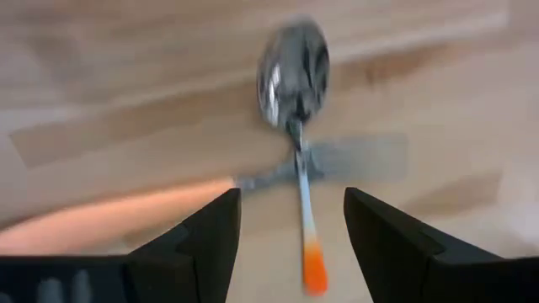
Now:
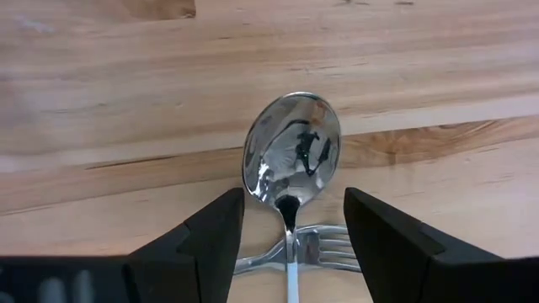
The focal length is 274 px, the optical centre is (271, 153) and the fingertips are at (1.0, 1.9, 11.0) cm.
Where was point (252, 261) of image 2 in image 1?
[267, 180]
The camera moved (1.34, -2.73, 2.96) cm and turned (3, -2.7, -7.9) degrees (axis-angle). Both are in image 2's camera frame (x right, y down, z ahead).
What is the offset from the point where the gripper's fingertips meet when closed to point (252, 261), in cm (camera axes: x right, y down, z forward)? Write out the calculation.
Same point in image 1: (267, 180)
Lens distortion: small
Without the rotation = (267, 180) rotated by (-3, 2.7, 7.9) degrees = (275, 195)
Disparity in y = 195 - 261 = -66 px
Pixels from centre = 195 - 153 = 42 px
Depth = (focal length · move down - pixels from centre · move ahead) / disparity = (274 · (-2.73) - 42 · 2.96) / (-66) = (-748.02 - 124.32) / (-66) = -872.34 / (-66) = 13.2 cm
Right of the camera = (x - centre x) · depth / focal length = (252 - 271) · 13.2 / 274 = -0.9 cm
Down from the camera = (y - centre y) · depth / focal length = (261 - 153) · 13.2 / 274 = 5.2 cm
Offset = (right, down, depth) - fingertips = (-0.9, 5.2, 13.2) - (1.0, 1.9, 11.0) = (-1.9, 3.3, 2.2) cm
Between the fingers? no
